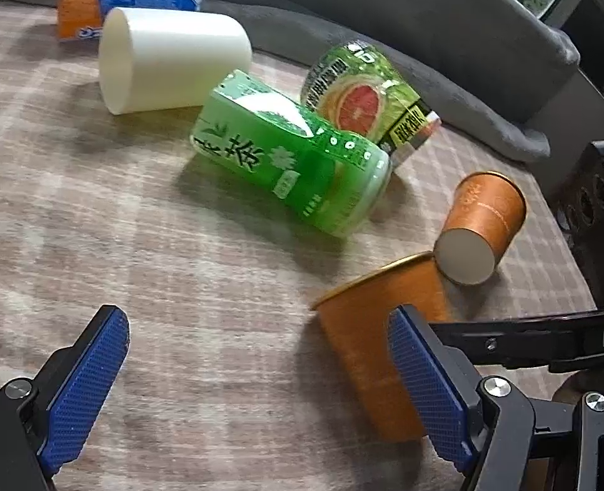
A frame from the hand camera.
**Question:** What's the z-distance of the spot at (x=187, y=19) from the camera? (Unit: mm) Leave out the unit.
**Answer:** 212

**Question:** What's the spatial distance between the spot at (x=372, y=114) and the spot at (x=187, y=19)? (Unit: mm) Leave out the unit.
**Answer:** 148

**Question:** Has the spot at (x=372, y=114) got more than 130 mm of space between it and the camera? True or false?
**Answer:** True

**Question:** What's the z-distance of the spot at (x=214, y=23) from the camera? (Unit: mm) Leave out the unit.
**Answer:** 226

